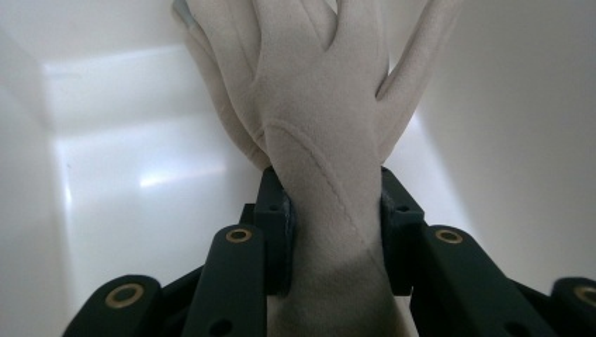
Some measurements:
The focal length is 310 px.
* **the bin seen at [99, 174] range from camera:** 16.4 centimetres
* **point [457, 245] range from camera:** 7.1 centimetres
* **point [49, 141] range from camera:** 16.3 centimetres
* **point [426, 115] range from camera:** 19.5 centimetres
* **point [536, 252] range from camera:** 16.6 centimetres
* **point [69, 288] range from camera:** 14.8 centimetres
